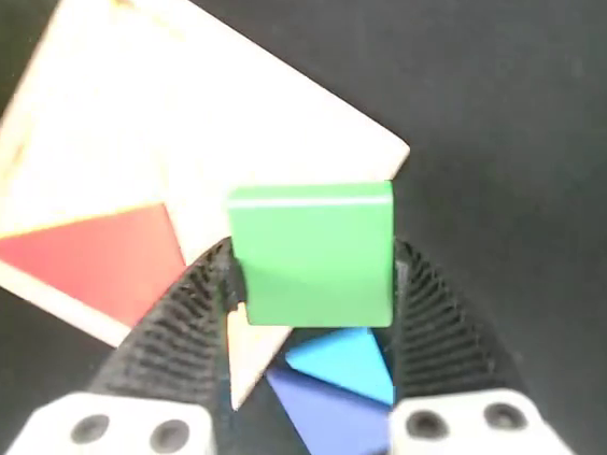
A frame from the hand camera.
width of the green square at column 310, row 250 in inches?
1.5
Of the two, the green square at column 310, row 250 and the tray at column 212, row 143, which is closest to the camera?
green square
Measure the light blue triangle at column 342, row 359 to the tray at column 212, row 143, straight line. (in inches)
3.7
